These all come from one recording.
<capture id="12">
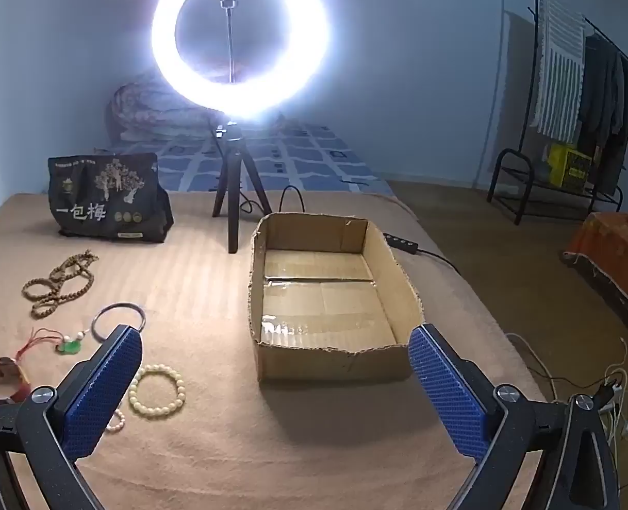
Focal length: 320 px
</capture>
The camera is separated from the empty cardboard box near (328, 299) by 40.5 cm.
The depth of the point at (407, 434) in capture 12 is 25.7 cm.
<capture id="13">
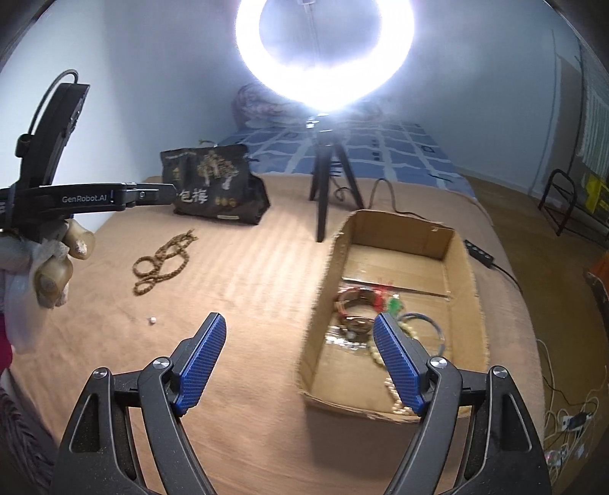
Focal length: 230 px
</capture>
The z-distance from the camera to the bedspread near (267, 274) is 33.4 cm.
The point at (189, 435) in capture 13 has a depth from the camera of 17.0 cm.
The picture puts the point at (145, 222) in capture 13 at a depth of 47.1 cm.
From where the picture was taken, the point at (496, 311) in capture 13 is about 24.5 cm away.
